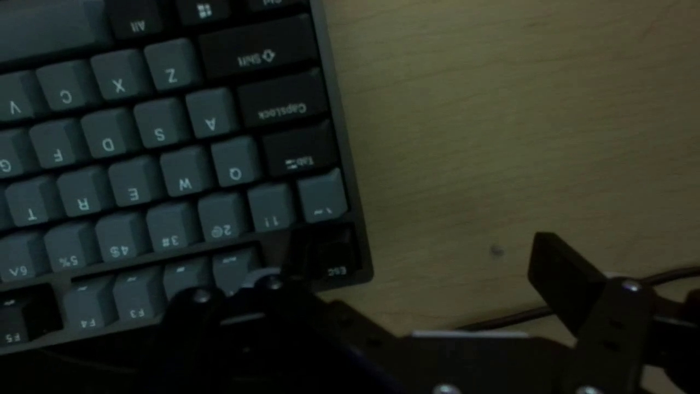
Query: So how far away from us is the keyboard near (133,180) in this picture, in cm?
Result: Roughly 15.2 cm.
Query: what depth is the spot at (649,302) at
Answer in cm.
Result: Roughly 10.9 cm.
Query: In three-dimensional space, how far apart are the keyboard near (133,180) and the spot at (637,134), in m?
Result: Roughly 0.222 m.
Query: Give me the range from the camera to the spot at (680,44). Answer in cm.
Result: Roughly 18.1 cm.
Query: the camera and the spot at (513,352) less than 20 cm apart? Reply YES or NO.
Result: YES.
